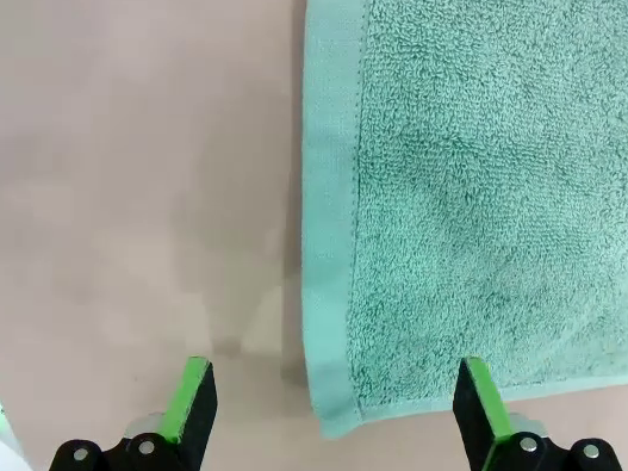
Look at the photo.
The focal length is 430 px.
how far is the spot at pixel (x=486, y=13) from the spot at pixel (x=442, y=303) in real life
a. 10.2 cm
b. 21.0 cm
a.
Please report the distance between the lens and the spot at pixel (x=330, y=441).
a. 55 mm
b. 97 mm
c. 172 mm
c.
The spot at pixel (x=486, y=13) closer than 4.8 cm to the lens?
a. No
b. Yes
a.
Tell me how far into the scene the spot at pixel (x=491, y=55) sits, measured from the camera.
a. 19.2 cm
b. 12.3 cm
b.
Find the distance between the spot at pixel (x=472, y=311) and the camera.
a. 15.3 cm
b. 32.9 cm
a.
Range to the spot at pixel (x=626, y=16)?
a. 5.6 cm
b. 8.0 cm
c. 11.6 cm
c.
